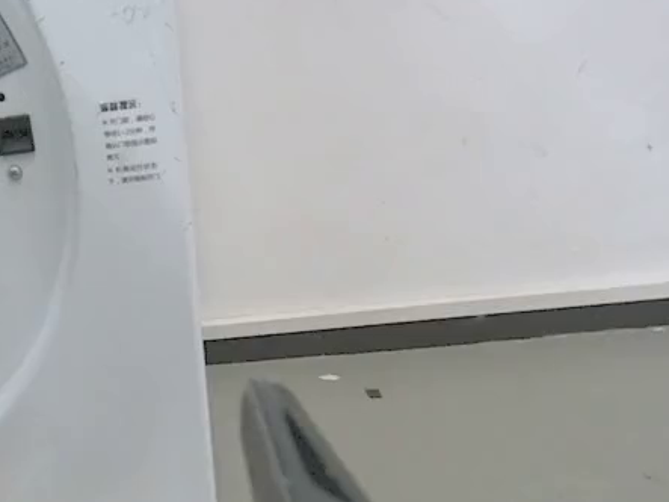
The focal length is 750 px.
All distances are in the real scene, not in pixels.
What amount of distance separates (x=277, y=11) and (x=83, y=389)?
1.844ft

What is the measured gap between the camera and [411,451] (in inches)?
35.55

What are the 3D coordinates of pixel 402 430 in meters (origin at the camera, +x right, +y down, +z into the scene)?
(0.080, 0.216, 0.940)

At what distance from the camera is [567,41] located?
0.981 m

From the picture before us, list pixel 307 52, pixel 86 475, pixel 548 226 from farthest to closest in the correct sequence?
pixel 548 226, pixel 307 52, pixel 86 475

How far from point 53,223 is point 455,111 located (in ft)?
2.095

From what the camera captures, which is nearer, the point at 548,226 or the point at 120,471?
the point at 120,471

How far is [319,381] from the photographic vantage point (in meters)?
1.029

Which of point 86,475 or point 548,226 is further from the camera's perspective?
point 548,226

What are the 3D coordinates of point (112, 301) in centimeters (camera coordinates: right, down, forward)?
(-13.1, 2.8, 43.9)

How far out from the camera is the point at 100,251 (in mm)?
425

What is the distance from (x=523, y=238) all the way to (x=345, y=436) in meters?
0.346

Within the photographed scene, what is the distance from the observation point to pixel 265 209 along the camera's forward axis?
38.34 inches

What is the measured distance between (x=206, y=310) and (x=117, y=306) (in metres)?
0.576

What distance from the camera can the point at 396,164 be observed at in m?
0.988

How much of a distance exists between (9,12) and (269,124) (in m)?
0.559

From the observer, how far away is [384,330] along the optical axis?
3.519 ft

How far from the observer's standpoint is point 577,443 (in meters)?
0.925

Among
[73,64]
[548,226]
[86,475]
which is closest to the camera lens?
[73,64]

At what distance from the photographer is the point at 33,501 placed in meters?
0.488

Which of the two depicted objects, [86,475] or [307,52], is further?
[307,52]

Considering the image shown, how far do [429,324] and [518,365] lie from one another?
121mm

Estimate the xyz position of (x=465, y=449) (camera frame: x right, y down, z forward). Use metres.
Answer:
(0.146, 0.229, 0.912)
